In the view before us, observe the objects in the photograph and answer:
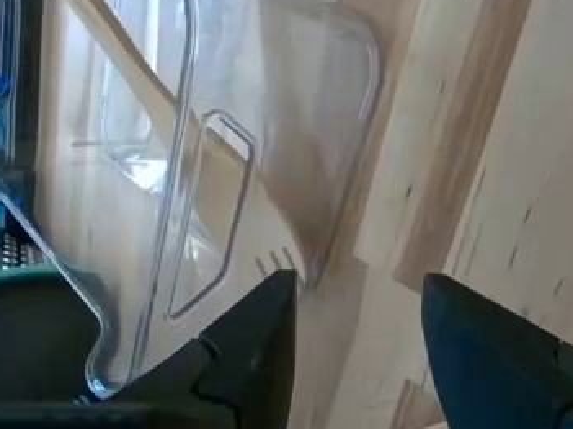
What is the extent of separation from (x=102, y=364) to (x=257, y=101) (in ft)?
0.87

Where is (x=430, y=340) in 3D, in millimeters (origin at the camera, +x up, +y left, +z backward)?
(-23, -27, -98)

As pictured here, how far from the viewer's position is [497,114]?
0.629ft

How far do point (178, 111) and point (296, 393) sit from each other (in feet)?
0.52

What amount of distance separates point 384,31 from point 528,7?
0.198ft

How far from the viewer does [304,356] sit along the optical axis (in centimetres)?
27.8

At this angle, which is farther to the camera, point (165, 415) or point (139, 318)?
point (139, 318)

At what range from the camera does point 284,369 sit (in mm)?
89

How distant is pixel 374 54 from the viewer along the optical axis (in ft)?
0.74

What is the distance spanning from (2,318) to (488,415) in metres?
0.36

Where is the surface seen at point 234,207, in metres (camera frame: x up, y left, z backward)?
(0.003, 0.026, -0.270)

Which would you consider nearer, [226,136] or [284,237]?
[284,237]

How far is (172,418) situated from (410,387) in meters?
0.21

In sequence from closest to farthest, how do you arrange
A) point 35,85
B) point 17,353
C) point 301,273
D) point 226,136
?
point 301,273 < point 226,136 < point 17,353 < point 35,85

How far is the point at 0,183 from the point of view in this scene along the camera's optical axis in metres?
0.50

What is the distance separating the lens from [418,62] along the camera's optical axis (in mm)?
212

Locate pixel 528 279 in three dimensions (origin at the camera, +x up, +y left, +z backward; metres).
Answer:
(-0.024, -0.089, -0.190)

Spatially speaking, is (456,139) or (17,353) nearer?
(456,139)

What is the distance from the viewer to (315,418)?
27.7 centimetres

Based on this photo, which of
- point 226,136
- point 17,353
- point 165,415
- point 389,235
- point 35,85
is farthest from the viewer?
point 35,85

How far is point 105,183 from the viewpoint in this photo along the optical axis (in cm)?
40.9

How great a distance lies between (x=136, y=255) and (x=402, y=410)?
0.23 m

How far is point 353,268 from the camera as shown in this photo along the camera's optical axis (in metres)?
0.25
